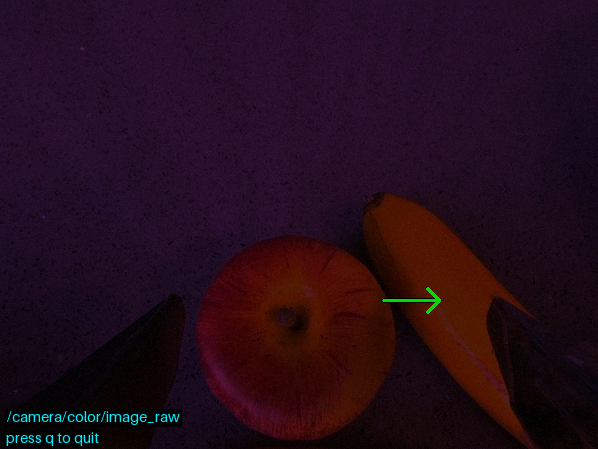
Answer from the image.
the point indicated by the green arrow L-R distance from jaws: Right by 4.7 cm.
